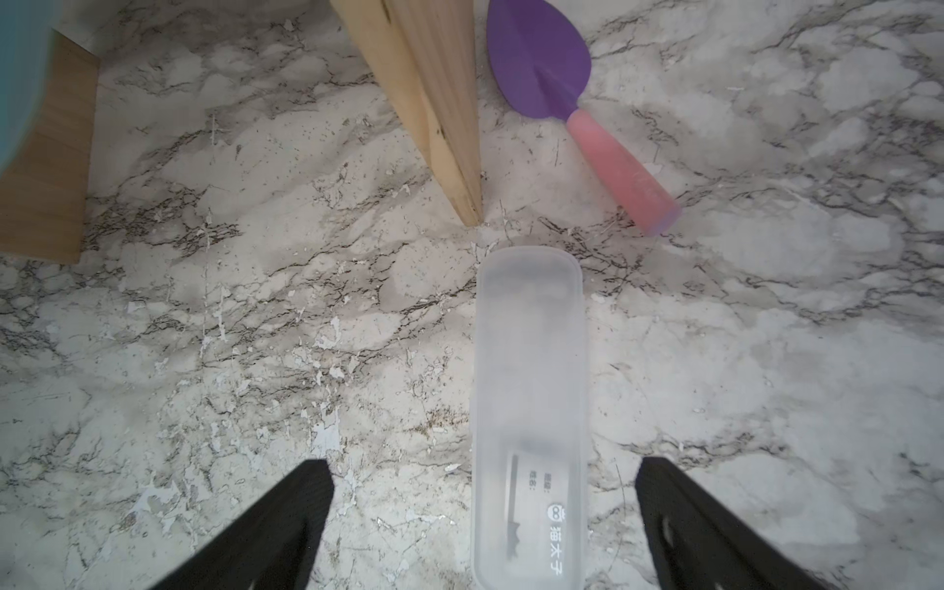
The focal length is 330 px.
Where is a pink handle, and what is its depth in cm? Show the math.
Pixel: (637, 191)
Edge pixels: (571, 114), (668, 227)
Apparent size = sqrt((668 - 571)**2 + (227 - 114)**2) = 149 px
Physical size ~ 10.3 cm
Distance = focal length * physical size / apparent size = 330 * 10.3 / 149 = 22.8 cm
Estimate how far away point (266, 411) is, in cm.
26.7
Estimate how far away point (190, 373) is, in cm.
28.2
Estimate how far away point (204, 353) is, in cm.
28.2
